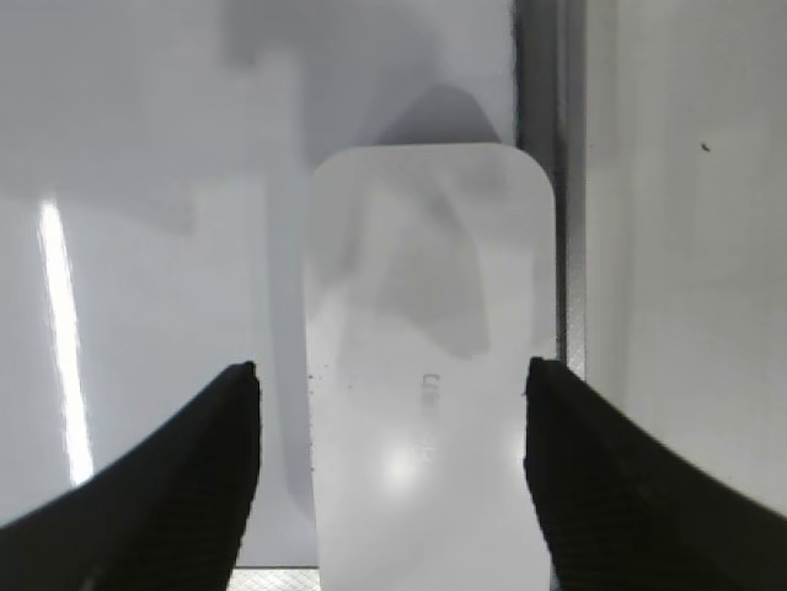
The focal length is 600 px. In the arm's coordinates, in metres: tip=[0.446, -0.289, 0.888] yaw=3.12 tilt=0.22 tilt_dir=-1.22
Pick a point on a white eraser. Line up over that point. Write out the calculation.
White eraser: at (429, 357)
Spot straight below the gripper: (396, 355)
Error right in the picture ≈ 0.008 m
Error up in the picture ≈ -0.001 m
Picture right, in the arm's axes = (cos(yaw), sin(yaw)) = (cos(3.12), sin(3.12)) = (-1.000, 0.022)
Picture up, in the arm's axes = (-sin(yaw), cos(yaw)) = (-0.022, -1.000)
Move = error right × picture right + error up × picture up = 0.008 × (-1.000, 0.022) + (-0.001) × (-0.022, -1.000) = (-0.008, 0.001) m
Goal = tip + move = (0.446, -0.289) + (-0.008, 0.001) = (0.438, -0.288) m
Length of the move = √((-0.008)² + 0.001²) = 0.008 m
Already lined up (within 0.02 m)? 0.008 < 0.02, so yes
